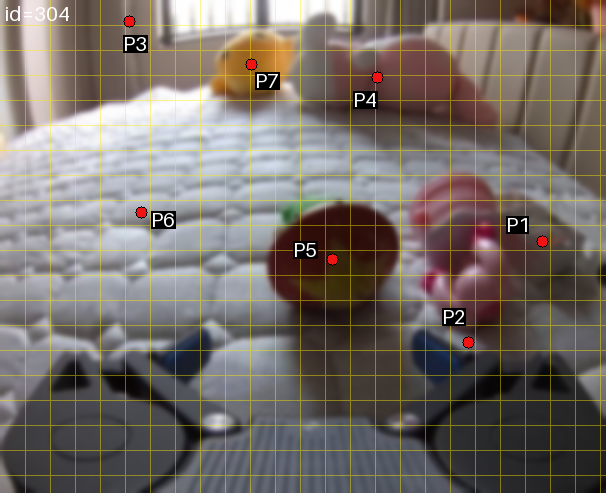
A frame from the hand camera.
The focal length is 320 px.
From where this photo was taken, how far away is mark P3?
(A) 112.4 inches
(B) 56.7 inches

(B) 56.7 inches

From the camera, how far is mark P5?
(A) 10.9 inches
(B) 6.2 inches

(B) 6.2 inches

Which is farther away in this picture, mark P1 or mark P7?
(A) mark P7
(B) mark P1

(A) mark P7

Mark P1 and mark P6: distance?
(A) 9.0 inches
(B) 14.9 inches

(B) 14.9 inches

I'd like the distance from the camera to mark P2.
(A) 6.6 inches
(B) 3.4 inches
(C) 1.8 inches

(A) 6.6 inches

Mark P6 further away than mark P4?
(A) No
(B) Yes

(A) No

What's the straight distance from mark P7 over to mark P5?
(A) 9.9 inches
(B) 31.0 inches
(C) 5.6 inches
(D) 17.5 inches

(B) 31.0 inches

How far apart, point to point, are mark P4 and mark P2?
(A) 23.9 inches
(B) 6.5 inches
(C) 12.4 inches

(A) 23.9 inches

